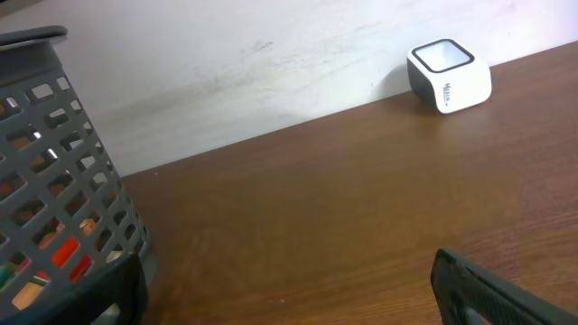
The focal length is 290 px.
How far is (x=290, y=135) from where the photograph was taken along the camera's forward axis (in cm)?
60.0

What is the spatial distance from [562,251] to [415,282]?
0.12m

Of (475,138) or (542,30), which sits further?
(542,30)

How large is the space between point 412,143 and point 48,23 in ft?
2.22

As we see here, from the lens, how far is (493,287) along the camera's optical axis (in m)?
0.07

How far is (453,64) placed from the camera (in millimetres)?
468

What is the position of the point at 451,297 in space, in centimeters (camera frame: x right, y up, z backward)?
(4.5, -3.8, -8.2)

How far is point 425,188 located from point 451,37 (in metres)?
0.36

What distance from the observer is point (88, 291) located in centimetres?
7.2

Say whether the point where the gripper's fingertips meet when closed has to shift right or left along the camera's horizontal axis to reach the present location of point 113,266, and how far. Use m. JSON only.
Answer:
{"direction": "left", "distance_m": 0.049}

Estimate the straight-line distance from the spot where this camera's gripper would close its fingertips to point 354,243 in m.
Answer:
0.24

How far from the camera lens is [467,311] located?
3.01 inches

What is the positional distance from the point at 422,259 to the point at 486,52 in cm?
49.4

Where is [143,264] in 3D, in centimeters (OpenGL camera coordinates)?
(-18.1, -12.5, -35.8)

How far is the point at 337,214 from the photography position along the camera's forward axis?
1.195 feet

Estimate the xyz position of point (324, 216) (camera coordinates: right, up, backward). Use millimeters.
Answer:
(43, -66, -369)

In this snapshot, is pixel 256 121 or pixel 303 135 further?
pixel 256 121

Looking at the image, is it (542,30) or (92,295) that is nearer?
(92,295)

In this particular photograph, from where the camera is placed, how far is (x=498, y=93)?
0.49m

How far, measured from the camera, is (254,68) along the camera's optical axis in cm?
57.7

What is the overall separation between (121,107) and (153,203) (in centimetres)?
23.3

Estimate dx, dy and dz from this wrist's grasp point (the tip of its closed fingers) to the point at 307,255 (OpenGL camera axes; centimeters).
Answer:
(2.0, -6.8, -22.9)

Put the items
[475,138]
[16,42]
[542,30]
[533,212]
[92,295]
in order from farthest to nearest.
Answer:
[542,30], [475,138], [533,212], [16,42], [92,295]

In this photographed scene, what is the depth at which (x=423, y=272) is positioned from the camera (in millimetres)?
266

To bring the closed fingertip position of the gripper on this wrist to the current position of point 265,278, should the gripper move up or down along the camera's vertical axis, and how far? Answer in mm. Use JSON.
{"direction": "down", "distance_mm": 90}

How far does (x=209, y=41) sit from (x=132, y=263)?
21.25 inches

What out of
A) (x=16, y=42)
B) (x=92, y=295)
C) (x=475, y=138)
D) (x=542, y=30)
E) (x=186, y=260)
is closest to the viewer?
(x=92, y=295)
